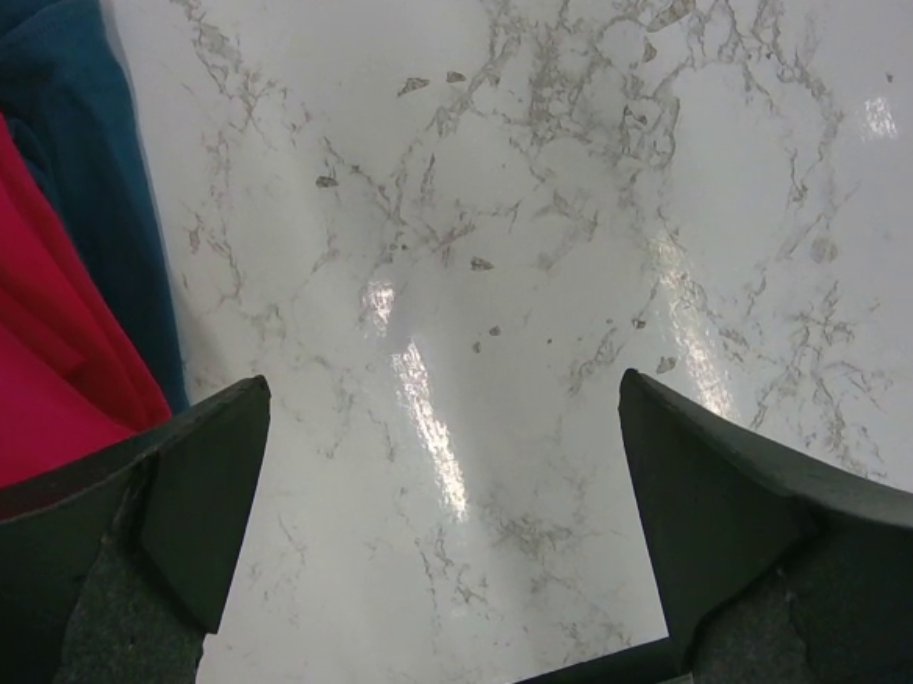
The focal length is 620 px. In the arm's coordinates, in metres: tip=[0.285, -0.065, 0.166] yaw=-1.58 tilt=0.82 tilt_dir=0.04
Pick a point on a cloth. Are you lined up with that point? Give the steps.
Cloth: pixel (35, 50)
Where the gripper would land if it went straight down: (462, 329)
Offset right in the image ≈ -0.189 m
Offset up in the image ≈ 0.128 m
Image right, in the arm's axes = (cos(yaw), sin(yaw)) = (cos(-1.58), sin(-1.58)) = (-0.009, -1.000)
Image up, in the arm's axes = (-sin(yaw), cos(yaw)) = (1.000, -0.009)
Move = offset right × image right + offset up × image up = -0.189 × (-0.009, -1.000) + 0.128 × (1.000, -0.009) = (0.130, 0.188) m
Target = tip + move = (0.285, -0.065) + (0.130, 0.188) = (0.415, 0.123) m
Distance to move = √(0.130² + 0.188²) = 0.229 m
Lined up (within 0.02 m)? 0.229 ≥ 0.02, so no
